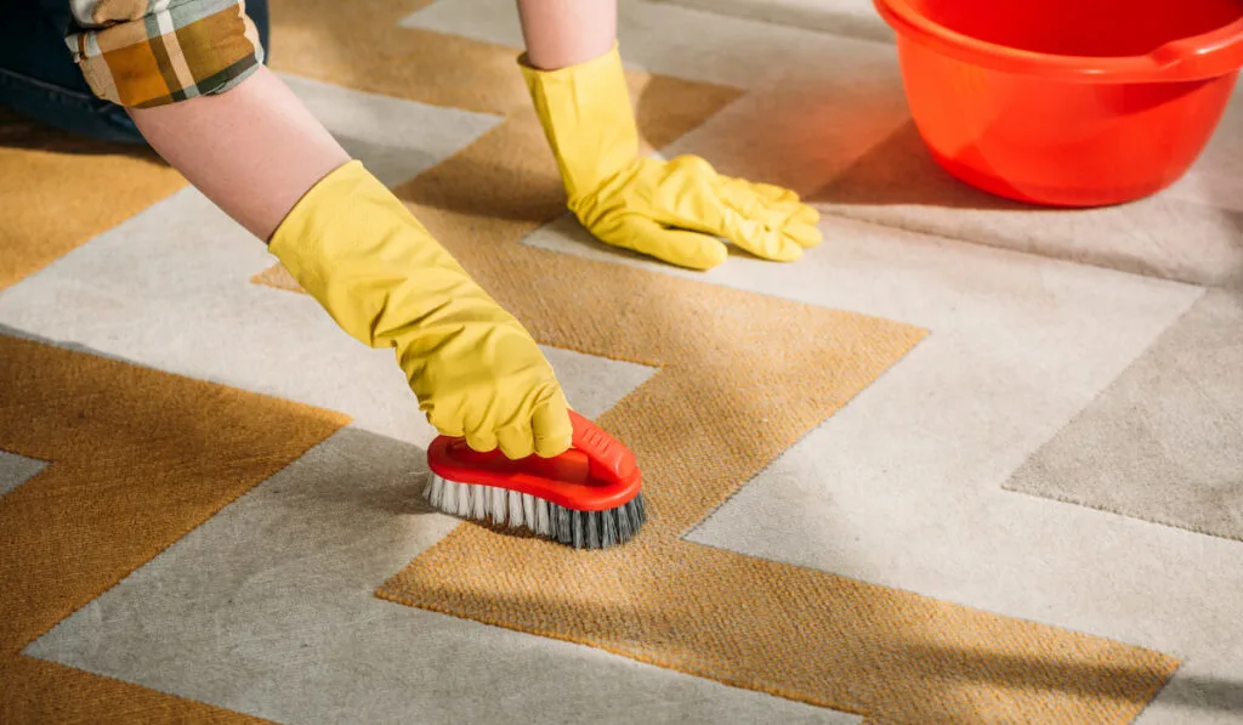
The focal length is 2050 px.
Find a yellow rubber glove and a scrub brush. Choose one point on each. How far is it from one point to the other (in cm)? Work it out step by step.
Yellow rubber glove: at (423, 315), depth ≈ 131.6 cm
Scrub brush: at (544, 487), depth ≈ 135.4 cm
Difference across the image ≈ 13.6 cm
Depth difference = 135.4 − 131.6 = 3.8 cm
Straight-line distance = √(difference across the image² + depth difference²) = √(13.6² + 3.8²) = 14.1 cm
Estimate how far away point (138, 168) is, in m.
1.879
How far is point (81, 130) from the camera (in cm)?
190.7
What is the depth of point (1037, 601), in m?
1.327
